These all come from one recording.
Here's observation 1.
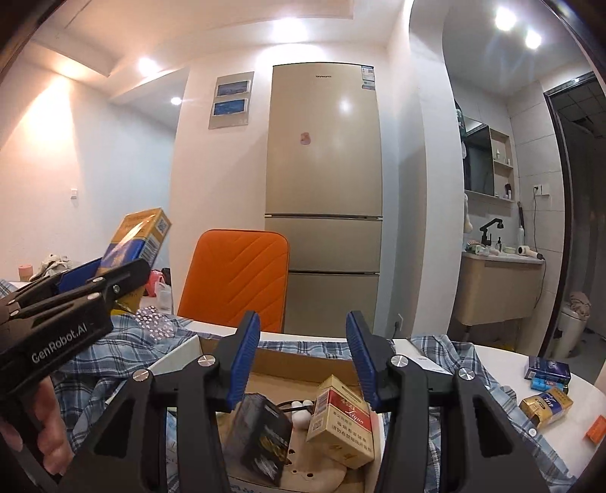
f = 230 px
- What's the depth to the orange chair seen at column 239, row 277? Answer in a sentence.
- The orange chair seen at column 239, row 277 sits 0.623 m from the camera.
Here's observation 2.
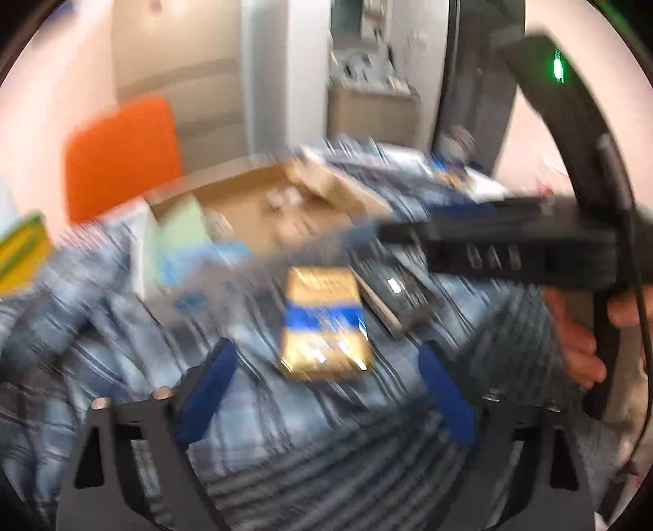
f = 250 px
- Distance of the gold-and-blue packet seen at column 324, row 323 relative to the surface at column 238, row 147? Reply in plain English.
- Straight-line distance, the surface at column 238, row 147 to the gold-and-blue packet seen at column 324, row 323: 1.067 m.
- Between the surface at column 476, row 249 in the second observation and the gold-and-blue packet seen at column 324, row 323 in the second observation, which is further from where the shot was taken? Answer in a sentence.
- When the gold-and-blue packet seen at column 324, row 323 in the second observation and the surface at column 476, row 249 in the second observation are compared by camera distance, the farther is the gold-and-blue packet seen at column 324, row 323 in the second observation.
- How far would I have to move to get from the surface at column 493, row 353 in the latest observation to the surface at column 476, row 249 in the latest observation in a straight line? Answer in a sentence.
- In the real scene, the surface at column 493, row 353 in the latest observation and the surface at column 476, row 249 in the latest observation are separated by 0.141 m, point to point.
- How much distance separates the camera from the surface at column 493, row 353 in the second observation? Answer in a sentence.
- The surface at column 493, row 353 in the second observation has a depth from the camera of 0.166 m.
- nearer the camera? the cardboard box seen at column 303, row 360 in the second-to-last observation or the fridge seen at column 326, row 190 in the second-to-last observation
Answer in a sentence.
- Of the cardboard box seen at column 303, row 360 in the second-to-last observation and the fridge seen at column 326, row 190 in the second-to-last observation, the one in front from the camera's view is the cardboard box.
